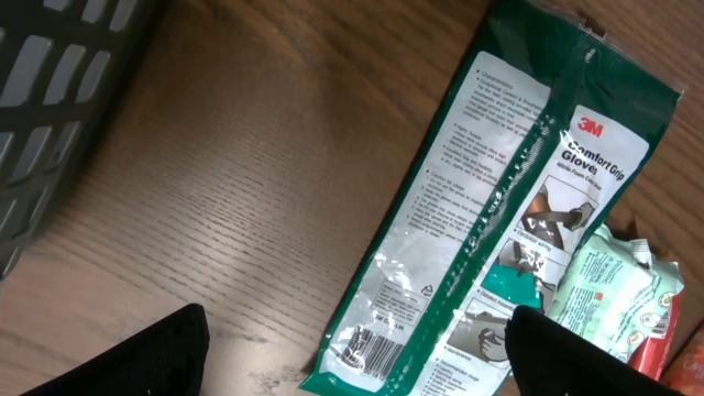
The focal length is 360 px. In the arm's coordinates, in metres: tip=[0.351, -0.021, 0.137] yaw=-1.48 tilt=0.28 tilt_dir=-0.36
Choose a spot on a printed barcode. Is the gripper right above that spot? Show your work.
Printed barcode: at (372, 352)
Going straight down, the gripper lands at: (325, 205)
Gap right in the image ≈ 0.032 m
Gap up in the image ≈ -0.104 m
Image right, in the arm's axes = (cos(yaw), sin(yaw)) = (cos(-1.48), sin(-1.48)) = (0.091, -0.996)
Image up, in the arm's axes = (-sin(yaw), cos(yaw)) = (0.996, 0.091)
Move = gap right × image right + gap up × image up = 0.032 × (0.091, -0.996) + (-0.104) × (0.996, 0.091) = (-0.101, -0.041) m
New position = tip + move = (0.351, -0.021) + (-0.101, -0.041) = (0.250, -0.062) m
Distance to move = √((-0.101)² + (-0.041)²) = 0.109 m
Lined up (within 0.02 m)? 0.109 ≥ 0.02, so no
